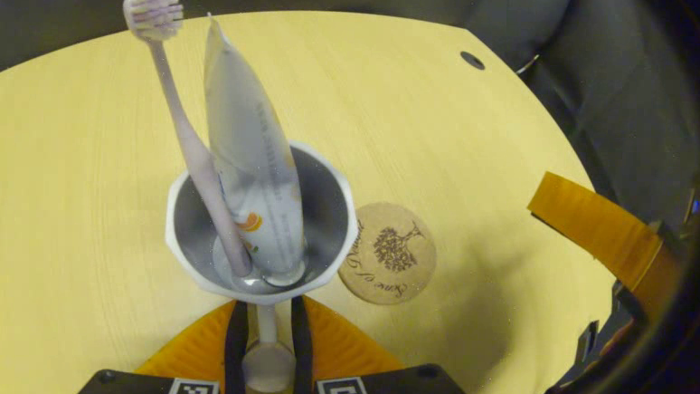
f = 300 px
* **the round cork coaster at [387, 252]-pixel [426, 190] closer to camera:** the round cork coaster at [387, 252]
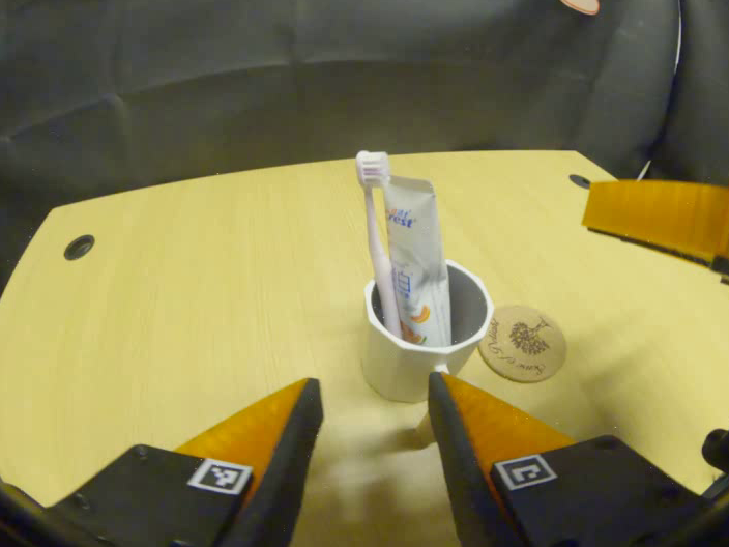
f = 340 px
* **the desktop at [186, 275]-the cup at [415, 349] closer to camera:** the cup
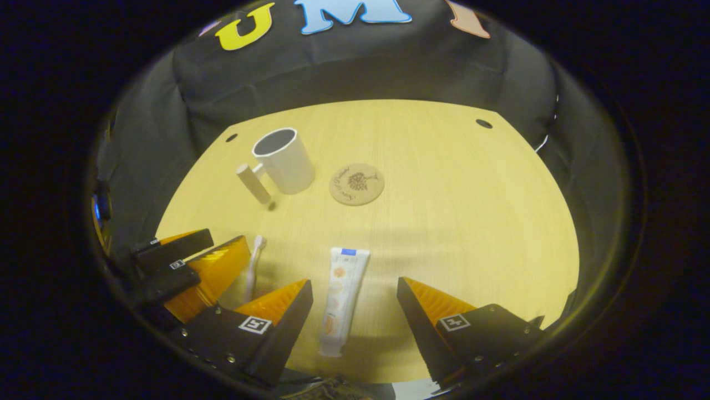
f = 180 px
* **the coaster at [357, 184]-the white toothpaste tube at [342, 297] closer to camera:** the white toothpaste tube
